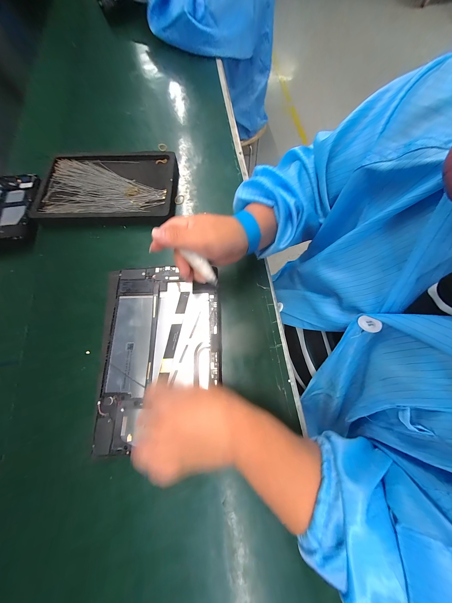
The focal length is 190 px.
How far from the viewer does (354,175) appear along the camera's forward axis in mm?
196

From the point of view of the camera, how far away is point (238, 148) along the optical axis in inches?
16.13

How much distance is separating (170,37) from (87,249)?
627 millimetres

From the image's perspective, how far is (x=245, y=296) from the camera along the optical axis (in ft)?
1.048

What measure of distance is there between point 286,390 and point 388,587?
0.155 metres

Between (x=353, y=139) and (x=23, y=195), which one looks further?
(x=23, y=195)

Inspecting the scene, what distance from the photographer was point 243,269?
32.2 cm

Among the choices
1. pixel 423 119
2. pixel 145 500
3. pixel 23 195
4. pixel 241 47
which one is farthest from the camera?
pixel 241 47

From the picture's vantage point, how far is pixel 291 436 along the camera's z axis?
0.194 meters

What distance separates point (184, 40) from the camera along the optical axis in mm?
501

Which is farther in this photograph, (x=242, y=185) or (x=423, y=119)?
(x=242, y=185)

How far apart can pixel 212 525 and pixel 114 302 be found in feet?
1.001

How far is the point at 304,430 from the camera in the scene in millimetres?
249

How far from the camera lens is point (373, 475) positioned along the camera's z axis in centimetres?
15.7

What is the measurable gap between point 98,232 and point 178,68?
1.889 feet

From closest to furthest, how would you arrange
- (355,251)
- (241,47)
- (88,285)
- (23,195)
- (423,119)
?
(423,119)
(355,251)
(88,285)
(23,195)
(241,47)

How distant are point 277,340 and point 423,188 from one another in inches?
8.37

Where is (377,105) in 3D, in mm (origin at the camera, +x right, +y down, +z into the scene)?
(148, -192, 191)

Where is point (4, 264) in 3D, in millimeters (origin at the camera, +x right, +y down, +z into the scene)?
(-396, -66, 348)

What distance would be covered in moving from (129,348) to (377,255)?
12.12 inches

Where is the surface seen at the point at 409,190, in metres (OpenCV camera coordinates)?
(0.148, -0.090, 0.158)

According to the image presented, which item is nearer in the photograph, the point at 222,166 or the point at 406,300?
the point at 406,300

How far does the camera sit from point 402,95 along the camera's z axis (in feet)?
0.553
